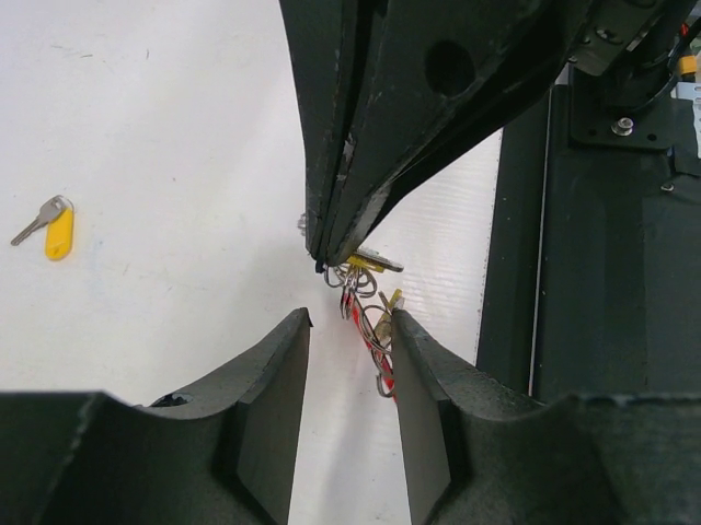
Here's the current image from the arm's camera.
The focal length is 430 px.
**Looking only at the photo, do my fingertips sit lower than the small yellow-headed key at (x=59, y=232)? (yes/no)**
yes

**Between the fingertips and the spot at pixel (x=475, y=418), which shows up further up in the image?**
the fingertips

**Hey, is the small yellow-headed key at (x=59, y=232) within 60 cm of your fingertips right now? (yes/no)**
yes

